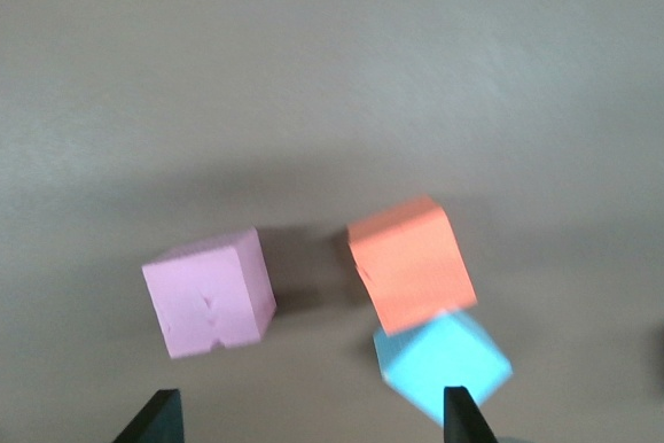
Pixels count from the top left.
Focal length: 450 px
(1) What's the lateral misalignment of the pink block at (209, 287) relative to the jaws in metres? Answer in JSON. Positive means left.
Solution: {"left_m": 0.069}
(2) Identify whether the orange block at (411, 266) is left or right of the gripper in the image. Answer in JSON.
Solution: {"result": "right"}
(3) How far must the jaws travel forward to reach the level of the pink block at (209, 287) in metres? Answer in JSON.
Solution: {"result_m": 0.108}
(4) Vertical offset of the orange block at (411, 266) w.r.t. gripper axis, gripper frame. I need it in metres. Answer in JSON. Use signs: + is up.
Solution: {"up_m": 0.027}
